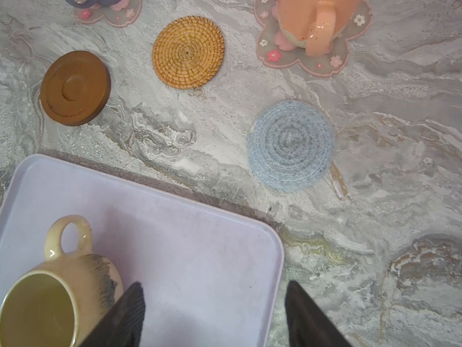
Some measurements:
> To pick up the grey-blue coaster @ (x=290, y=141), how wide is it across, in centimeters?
Around 10 cm
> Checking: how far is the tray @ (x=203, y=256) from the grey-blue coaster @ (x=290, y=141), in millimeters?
Around 172 mm
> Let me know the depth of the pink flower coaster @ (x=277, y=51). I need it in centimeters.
Around 31 cm
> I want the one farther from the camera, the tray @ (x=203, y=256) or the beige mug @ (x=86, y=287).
The tray
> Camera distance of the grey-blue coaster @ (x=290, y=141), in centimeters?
Around 29 cm
